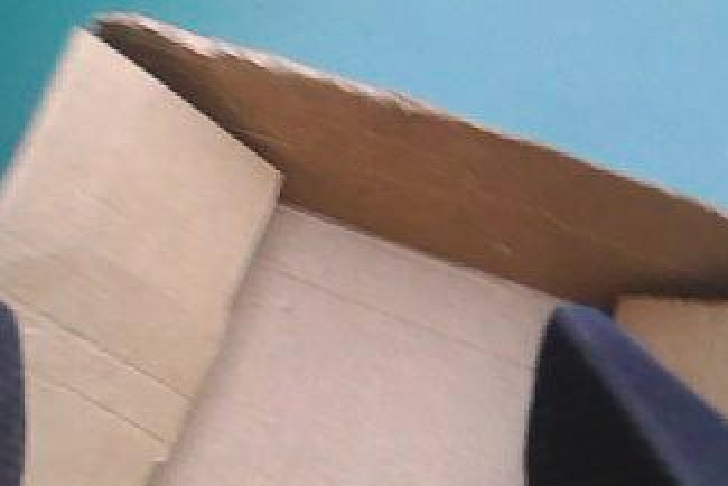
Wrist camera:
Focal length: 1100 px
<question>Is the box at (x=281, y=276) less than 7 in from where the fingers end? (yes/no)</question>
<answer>no</answer>
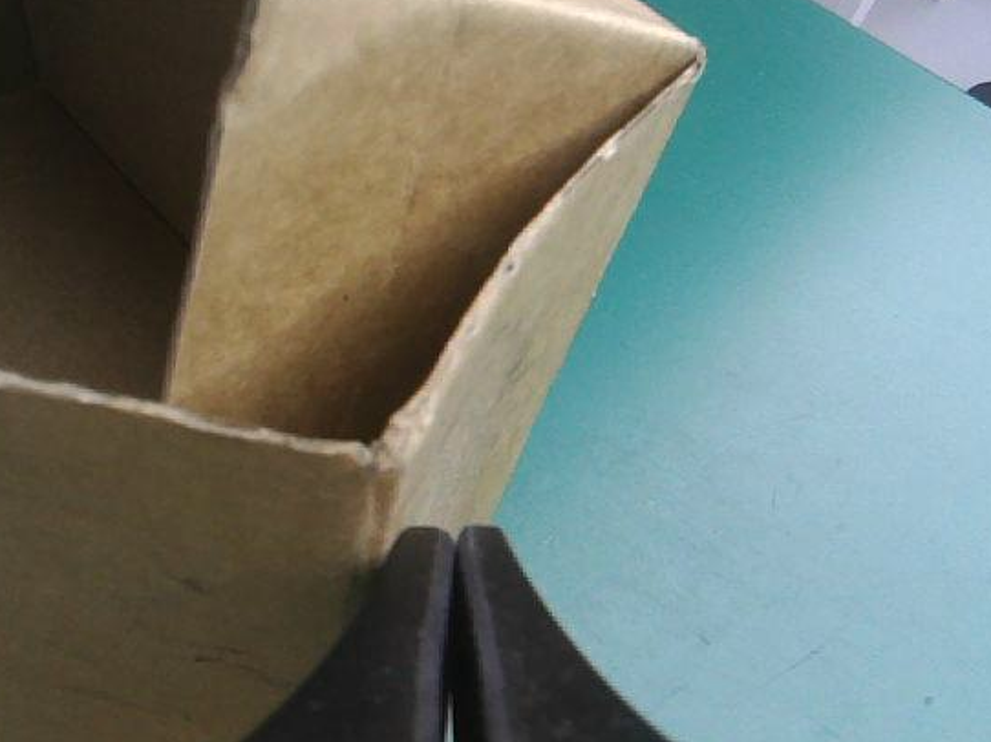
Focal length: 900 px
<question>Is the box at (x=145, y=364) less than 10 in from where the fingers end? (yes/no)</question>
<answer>yes</answer>
